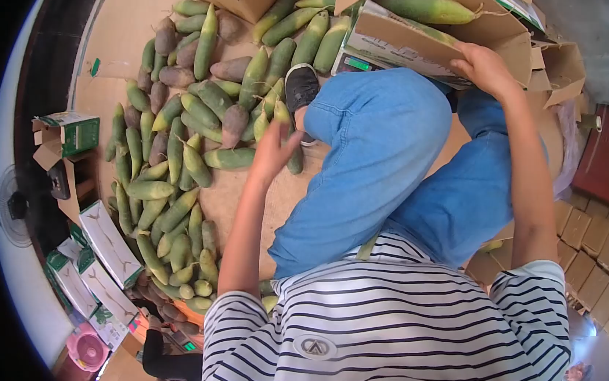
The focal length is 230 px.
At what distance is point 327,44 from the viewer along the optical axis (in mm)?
534

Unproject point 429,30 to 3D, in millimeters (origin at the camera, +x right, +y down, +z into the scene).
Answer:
(246, -327, 324)

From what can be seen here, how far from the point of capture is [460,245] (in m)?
0.335

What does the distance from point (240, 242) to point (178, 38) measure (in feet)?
2.500

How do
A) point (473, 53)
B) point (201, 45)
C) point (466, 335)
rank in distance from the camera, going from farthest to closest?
point (201, 45)
point (473, 53)
point (466, 335)

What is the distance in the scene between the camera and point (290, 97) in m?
0.588

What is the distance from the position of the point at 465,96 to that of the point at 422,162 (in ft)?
1.398

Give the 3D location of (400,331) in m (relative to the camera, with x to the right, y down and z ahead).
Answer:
(0.091, 0.147, 0.184)

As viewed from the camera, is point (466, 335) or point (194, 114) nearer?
point (466, 335)

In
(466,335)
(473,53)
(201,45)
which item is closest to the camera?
(466,335)

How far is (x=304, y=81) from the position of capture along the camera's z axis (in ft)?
1.813

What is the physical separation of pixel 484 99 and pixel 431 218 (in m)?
0.317

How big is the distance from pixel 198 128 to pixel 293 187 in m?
0.353

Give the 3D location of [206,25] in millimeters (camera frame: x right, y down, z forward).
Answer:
(-313, -471, 490)

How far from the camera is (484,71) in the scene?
20.7 centimetres

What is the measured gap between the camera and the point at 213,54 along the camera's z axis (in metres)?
0.598

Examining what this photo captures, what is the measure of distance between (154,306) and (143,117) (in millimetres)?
1035

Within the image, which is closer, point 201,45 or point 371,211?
point 371,211

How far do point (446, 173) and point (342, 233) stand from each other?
0.850 ft

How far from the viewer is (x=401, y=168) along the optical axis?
0.218 m

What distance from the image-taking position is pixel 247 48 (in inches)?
23.01

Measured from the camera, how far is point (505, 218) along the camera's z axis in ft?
0.867

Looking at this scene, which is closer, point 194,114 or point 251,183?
point 251,183
